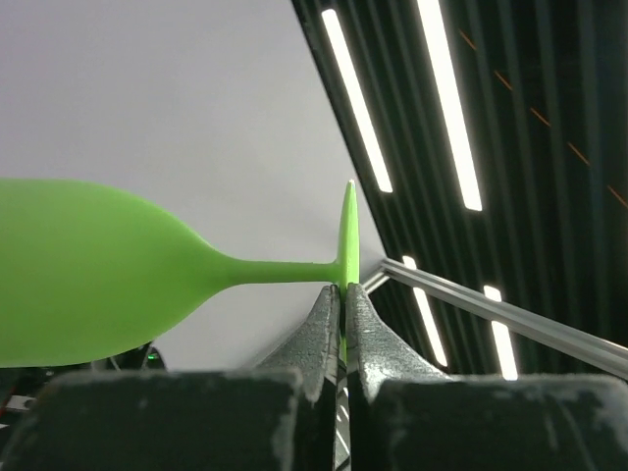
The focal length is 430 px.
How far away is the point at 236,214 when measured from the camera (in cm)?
81.1

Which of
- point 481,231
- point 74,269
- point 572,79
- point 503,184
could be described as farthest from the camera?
point 481,231

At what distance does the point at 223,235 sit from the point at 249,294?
0.138 m

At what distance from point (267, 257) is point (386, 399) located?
2.724 feet

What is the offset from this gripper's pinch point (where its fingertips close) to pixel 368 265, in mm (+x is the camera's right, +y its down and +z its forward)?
(119, 52, 852)

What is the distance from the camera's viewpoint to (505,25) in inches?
68.60

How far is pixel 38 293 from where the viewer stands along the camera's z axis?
15.9 cm

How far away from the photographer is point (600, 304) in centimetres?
202.1

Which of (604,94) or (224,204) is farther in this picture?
(604,94)

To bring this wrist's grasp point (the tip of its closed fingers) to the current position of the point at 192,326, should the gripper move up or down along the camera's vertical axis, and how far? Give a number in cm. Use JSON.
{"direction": "down", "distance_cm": 15.0}

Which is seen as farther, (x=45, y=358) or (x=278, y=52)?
(x=278, y=52)

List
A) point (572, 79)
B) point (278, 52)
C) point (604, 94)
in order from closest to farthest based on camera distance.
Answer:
point (278, 52) < point (604, 94) < point (572, 79)

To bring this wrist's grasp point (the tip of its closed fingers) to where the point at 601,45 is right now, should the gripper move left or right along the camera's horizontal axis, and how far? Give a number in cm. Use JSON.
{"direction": "right", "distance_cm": 104.4}

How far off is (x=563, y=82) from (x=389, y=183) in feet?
4.846

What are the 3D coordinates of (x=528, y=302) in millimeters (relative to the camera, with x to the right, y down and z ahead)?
(1266, 398, 2396)

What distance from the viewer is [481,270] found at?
261.9 centimetres

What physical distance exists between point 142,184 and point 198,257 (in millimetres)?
603

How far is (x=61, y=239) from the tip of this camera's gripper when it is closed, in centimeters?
10.4

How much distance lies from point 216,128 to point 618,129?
5.547 ft

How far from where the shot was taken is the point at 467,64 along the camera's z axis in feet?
6.636

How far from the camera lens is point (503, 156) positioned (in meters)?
2.069

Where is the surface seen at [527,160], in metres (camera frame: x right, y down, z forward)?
(1.022, -0.360, 1.945)

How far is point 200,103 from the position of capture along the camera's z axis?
735 millimetres

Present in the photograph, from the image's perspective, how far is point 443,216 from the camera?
271.7cm

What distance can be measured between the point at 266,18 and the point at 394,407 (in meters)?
0.838

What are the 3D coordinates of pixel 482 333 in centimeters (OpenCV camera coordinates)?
(123.1, 71.5, 300.0)

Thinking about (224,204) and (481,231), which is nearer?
(224,204)
